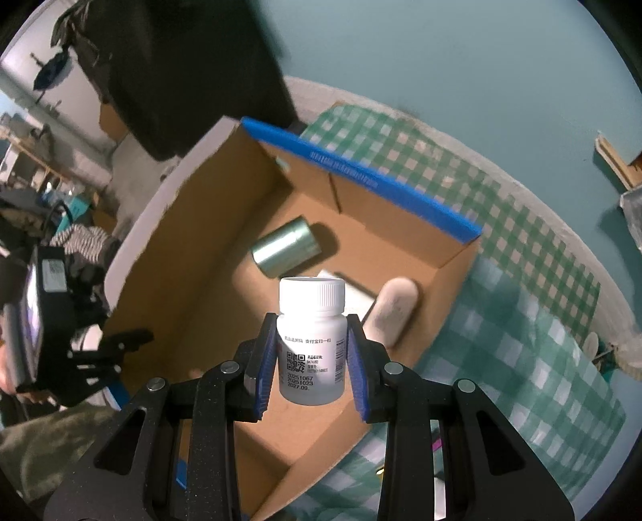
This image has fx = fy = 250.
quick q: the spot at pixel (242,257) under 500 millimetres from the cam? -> Yes.
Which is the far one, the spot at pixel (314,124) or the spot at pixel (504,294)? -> The spot at pixel (314,124).
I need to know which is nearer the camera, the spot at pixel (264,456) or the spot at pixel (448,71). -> The spot at pixel (264,456).
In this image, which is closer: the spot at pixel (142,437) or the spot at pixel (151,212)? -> The spot at pixel (142,437).
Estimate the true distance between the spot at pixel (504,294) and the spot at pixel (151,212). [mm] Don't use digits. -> Five hundred thirteen millimetres.
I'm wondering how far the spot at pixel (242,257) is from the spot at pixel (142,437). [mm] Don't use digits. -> Two hundred fifty-two millimetres.
